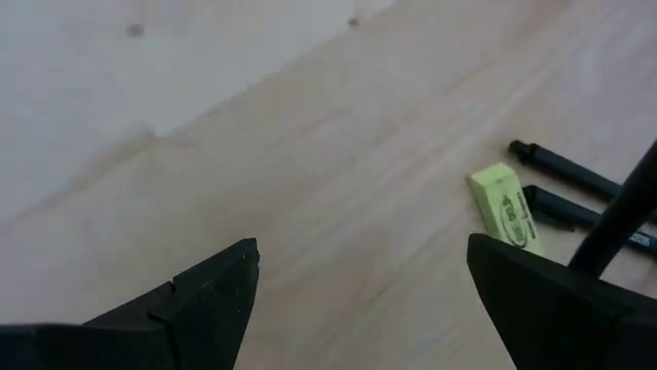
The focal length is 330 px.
### Distance the end effector must still advance to come level with the yellow eraser, in inches?
1.9 inches more.

### Which way, and how far, should the hand shift sideways to be centered on the yellow eraser, in inches?
2.6 inches to the right, more or less.

